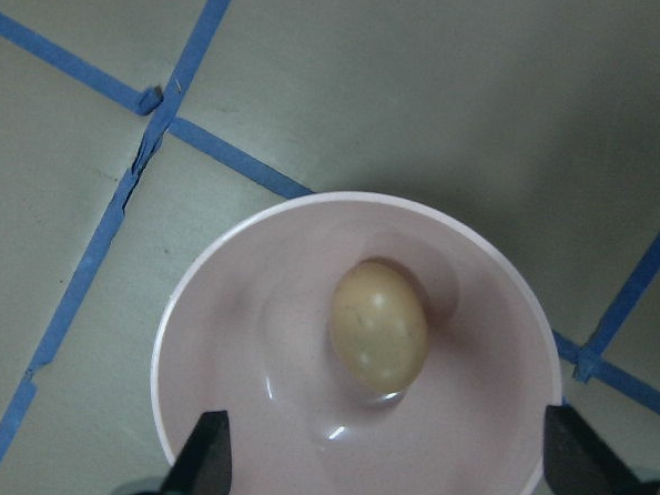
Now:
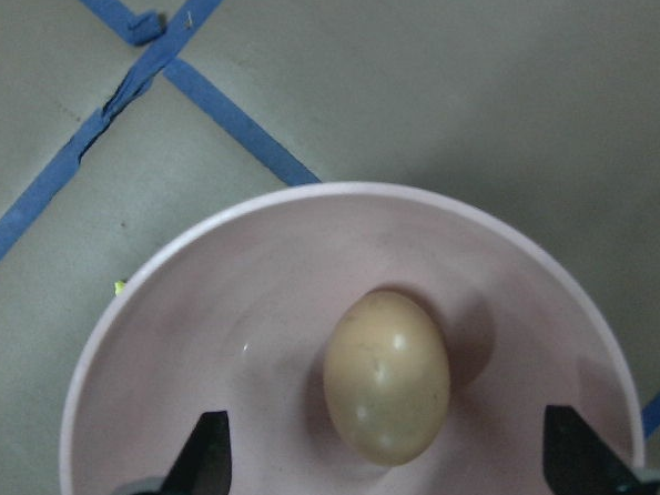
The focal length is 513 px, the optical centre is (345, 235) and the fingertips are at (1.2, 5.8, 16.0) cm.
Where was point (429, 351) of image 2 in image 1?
[404, 302]
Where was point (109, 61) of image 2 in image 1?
[127, 131]
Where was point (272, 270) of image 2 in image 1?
[279, 263]
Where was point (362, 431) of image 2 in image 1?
[368, 370]
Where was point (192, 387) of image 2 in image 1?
[241, 361]
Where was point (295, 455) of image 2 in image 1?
[329, 398]
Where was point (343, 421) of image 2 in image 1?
[352, 365]
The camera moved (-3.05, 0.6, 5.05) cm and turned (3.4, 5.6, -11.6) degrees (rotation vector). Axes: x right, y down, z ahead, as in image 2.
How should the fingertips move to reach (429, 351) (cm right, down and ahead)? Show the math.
Match in image 1: (404, 302)
Lens distortion: small
With the camera's turn undone = (404, 302) rotated by (-3.4, -5.6, 11.6) degrees = (336, 338)
Shift in x = 336 - 429 = -93 px
Pixels from centre = 336 - 345 = -9 px
Depth = (focal length * move right - pixels from centre * move ahead) / shift = (513 * (-3.05) - (-9) * 5.05) / (-93) = (-1564.65 - (-45.45)) / (-93) = -1519.2 / (-93) = 16.3 cm
Right of the camera = (x - centre x) * depth / focal length = (429 - 345) * 16.3 / 513 = 2.7 cm
Down from the camera = (y - centre y) * depth / focal length = (351 - 235) * 16.3 / 513 = 3.7 cm
From the fingertips = (right, down, depth) - fingertips = (2.7, 3.7, 16.3) - (1.2, 5.8, 16.0) = (1.5, -2.1, 0.3) cm
Would the fingertips close on that exact spot? no
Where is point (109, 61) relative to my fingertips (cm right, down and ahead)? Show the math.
Match in image 1: (127, 131)
Lens distortion: small
With the camera's turn undone = (127, 131) rotated by (-3.4, -5.6, 11.6) degrees = (92, 110)
Shift in y = 110 - 61 = 49 px
Pixels from centre = 110 - 235 = -125 px
Depth = (focal length * move down - pixels from centre * move ahead) / shift = (513 * 0.6 - (-125) * 5.05) / 49 = (307.8 - (-631.25)) / 49 = 939.05 / 49 = 19.2 cm
Right of the camera = (x - centre x) * depth / focal length = (109 - 345) * 19.2 / 513 = -8.8 cm
Down from the camera = (y - centre y) * depth / focal length = (61 - 235) * 19.2 / 513 = -6.5 cm
From the fingertips = (right, down, depth) - fingertips = (-8.8, -6.5, 19.2) - (1.2, 5.8, 16.0) = (-10.0, -12.3, 3.2) cm
Would the fingertips close on that exact spot? no
